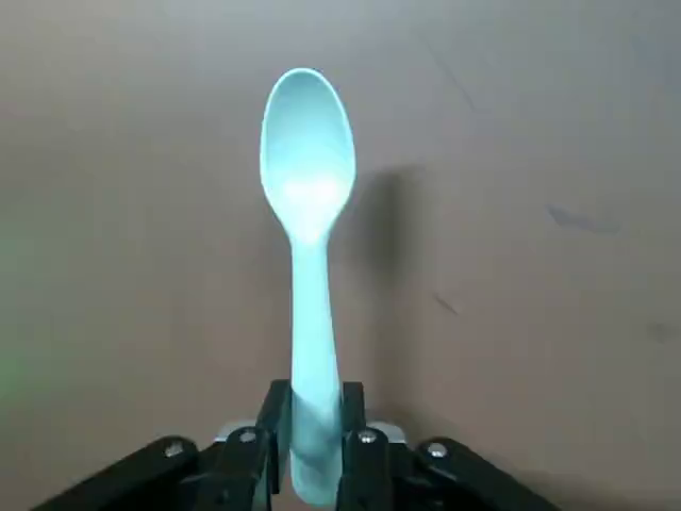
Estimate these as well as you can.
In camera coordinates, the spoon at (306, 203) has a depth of 0.143 meters.
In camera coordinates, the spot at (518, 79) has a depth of 0.147 meters.
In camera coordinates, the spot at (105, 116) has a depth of 0.219 meters.
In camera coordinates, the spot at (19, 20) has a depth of 0.233 meters.
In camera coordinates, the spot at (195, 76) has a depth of 0.196 meters.
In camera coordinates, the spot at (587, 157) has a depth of 0.142 meters.
